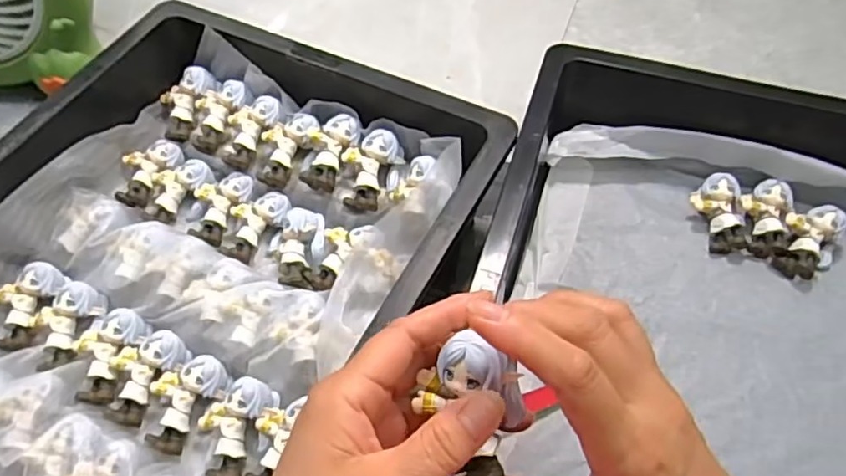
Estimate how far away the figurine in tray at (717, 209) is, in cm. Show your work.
Edges: (708, 176), (738, 251)
Real size ≈ 6.1 cm
Apparent size = sqrt((738 - 708)^2 + (251 - 176)^2) = 81 px
Focal length ≈ 620 px
Depth = focal length * real size / apparent size = 620 * 6.1 / 81 = 46.7 cm
